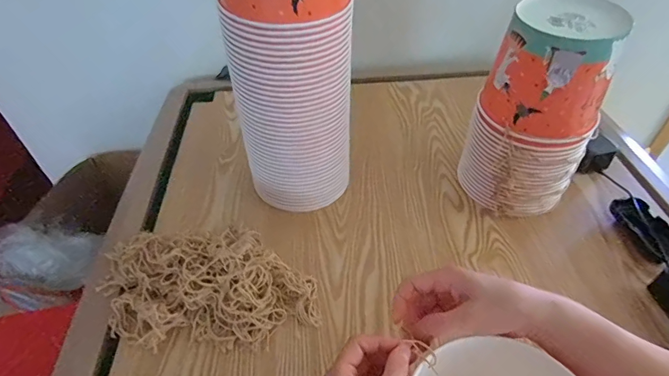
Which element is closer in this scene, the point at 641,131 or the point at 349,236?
the point at 349,236

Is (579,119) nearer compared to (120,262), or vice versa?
(579,119)

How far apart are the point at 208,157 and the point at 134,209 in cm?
15.0

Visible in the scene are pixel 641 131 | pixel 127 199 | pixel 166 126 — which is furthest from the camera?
pixel 641 131

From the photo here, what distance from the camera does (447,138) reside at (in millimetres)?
760

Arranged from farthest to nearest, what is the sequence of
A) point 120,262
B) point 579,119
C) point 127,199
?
point 127,199 > point 120,262 > point 579,119

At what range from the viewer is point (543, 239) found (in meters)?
0.597

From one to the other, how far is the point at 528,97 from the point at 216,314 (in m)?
0.471

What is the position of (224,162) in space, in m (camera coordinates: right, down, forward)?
(-0.196, -0.045, 0.719)

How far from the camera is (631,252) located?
1.878 ft

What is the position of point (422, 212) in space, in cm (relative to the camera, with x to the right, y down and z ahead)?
(14.0, 3.9, 63.9)

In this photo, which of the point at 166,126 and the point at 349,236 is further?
the point at 166,126

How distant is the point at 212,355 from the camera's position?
480 mm

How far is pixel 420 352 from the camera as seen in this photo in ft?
1.150

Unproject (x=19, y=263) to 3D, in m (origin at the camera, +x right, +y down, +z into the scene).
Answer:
(-0.615, 0.148, 0.788)

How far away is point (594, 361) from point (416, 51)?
2.841 ft

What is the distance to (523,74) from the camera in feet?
1.624

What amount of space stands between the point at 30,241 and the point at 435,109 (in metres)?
0.887

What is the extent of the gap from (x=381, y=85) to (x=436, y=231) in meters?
0.395

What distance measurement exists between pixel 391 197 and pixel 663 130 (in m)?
1.604

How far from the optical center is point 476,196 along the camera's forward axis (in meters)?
0.637

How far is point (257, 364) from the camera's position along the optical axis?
18.66 inches

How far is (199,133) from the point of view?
0.772 metres
